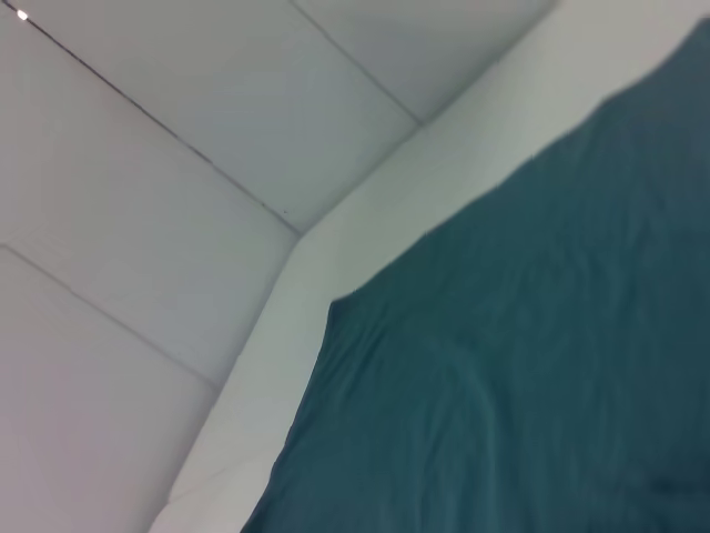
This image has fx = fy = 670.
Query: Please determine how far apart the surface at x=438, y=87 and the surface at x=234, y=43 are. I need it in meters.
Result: Best guess: 0.347 meters.
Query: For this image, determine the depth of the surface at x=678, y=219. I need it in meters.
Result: About 0.432 meters.
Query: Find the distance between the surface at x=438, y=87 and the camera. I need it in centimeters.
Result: The depth is 107.4 centimeters.
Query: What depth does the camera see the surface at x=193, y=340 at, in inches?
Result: Around 45.9 inches.
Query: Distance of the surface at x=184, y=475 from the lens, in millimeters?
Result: It's roughly 1003 millimeters from the lens.
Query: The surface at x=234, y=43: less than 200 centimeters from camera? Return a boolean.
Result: True
